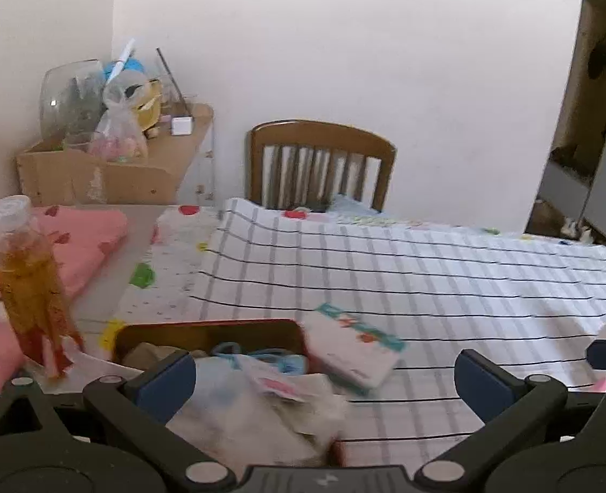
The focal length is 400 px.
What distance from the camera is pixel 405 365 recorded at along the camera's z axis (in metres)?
0.426

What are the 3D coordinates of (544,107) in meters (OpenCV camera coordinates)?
(0.908, -0.537, 1.272)

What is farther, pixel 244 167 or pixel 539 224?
pixel 539 224

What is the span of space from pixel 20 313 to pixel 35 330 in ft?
0.077

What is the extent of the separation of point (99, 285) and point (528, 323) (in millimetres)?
596

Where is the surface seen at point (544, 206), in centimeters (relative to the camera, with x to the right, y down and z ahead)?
(190.7, -32.7, 277.9)

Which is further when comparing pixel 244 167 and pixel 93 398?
pixel 244 167

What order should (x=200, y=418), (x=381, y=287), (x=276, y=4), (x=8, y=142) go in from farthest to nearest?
(x=276, y=4) > (x=8, y=142) > (x=381, y=287) > (x=200, y=418)

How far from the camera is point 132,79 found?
607 millimetres

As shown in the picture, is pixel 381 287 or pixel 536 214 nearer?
pixel 381 287

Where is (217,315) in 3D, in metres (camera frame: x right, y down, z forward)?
(-0.103, 0.082, 0.472)

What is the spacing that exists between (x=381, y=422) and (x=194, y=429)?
17.9 centimetres

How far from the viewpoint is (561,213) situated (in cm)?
267.1

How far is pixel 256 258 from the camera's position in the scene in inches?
22.90

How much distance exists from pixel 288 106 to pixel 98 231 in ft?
2.782

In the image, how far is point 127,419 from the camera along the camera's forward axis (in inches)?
2.93

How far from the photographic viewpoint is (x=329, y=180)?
1.288m

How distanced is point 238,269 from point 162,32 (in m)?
0.940

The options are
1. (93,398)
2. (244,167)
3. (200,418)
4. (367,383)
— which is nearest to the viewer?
(93,398)

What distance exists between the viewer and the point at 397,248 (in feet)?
2.124

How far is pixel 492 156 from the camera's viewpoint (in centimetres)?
136.8

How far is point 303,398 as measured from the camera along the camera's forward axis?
284mm

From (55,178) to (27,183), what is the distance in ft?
0.263
